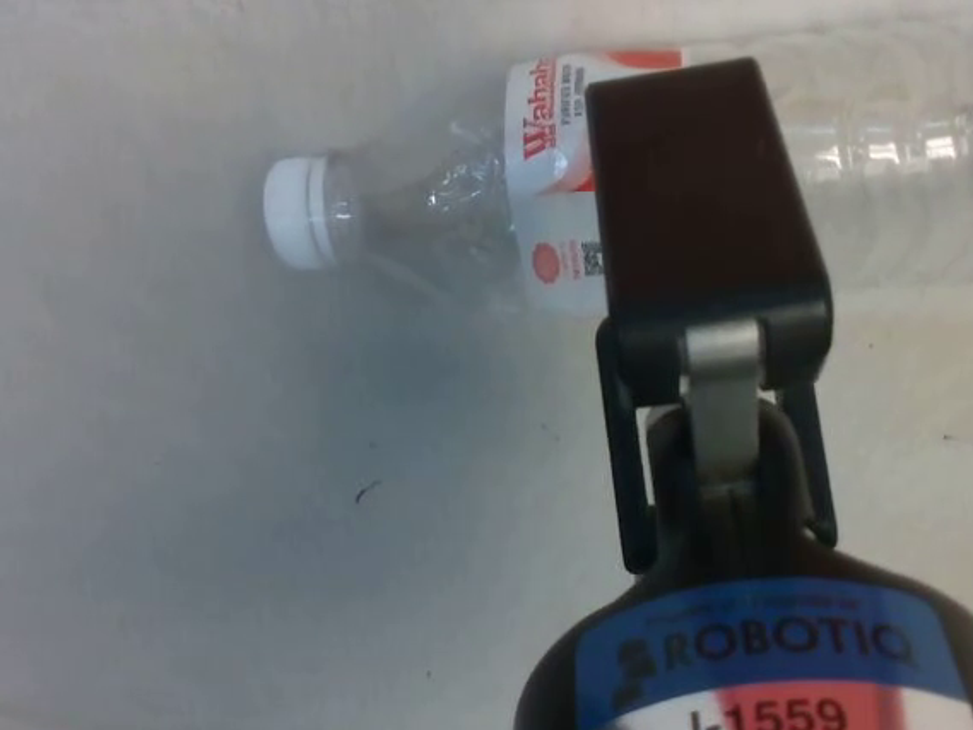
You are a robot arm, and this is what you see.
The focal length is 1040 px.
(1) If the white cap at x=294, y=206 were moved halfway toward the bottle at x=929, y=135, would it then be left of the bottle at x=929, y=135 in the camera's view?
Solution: yes
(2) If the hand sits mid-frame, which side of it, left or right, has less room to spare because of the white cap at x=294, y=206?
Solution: left
